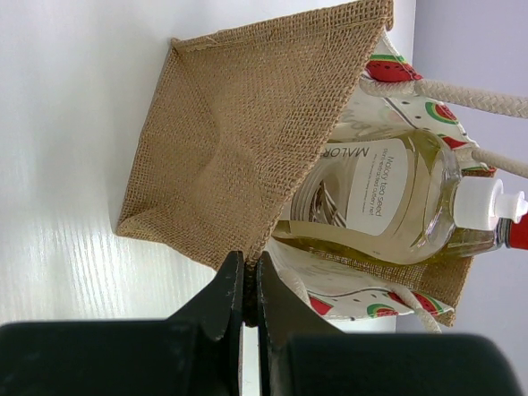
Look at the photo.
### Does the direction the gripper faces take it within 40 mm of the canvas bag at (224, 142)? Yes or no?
yes

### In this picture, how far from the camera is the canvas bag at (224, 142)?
about 181 mm

